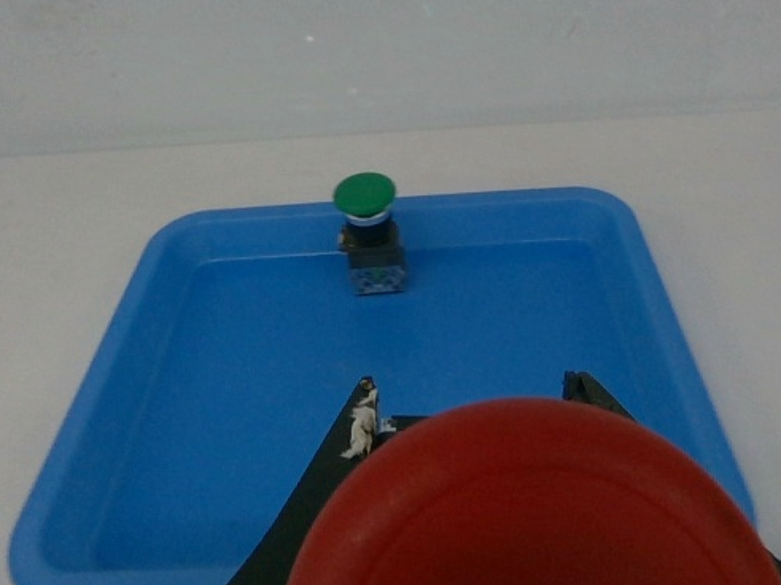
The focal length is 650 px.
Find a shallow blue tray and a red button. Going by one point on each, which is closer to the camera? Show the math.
Shallow blue tray: pixel (134, 415), depth ≈ 35.7 cm
Red button: pixel (538, 519), depth ≈ 6.5 cm
Compare the depths: 6.5 < 35.7
Answer: red button
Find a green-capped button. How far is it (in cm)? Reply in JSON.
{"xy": [371, 229], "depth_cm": 37.6}
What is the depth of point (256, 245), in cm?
44.5
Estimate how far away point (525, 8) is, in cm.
54.2
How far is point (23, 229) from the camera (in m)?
0.505
